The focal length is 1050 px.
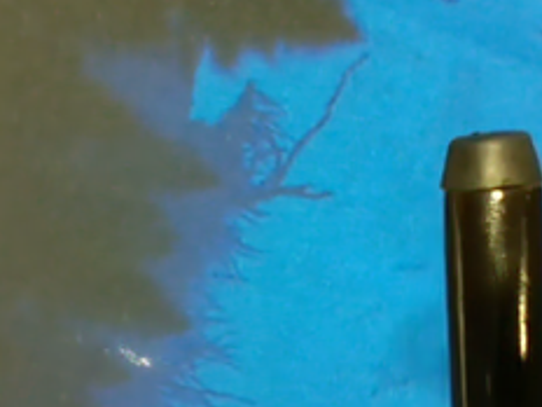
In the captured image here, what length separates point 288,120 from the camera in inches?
13.53

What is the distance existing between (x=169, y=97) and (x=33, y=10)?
0.051 metres

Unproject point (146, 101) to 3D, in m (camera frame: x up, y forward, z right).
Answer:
(0.032, 0.344, -0.040)

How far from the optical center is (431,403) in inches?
13.02

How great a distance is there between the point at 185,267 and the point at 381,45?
0.317 ft

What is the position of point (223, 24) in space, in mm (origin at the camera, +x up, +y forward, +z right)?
(58, 348, -15)

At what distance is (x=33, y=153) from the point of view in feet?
1.117

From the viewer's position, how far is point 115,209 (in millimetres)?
338

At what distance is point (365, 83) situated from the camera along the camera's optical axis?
34.6cm

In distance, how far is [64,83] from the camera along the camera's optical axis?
34.4 cm

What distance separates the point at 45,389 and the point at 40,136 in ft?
0.261

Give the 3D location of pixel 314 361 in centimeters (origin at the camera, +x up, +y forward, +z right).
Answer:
(-5.0, 33.2, 1.4)

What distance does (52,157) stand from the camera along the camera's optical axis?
0.340 meters

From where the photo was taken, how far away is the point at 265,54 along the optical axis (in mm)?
347

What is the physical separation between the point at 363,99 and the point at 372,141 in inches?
0.56

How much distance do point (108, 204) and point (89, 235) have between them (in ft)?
0.037

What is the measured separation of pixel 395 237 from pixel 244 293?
52 mm

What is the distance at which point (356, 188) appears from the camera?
0.341m
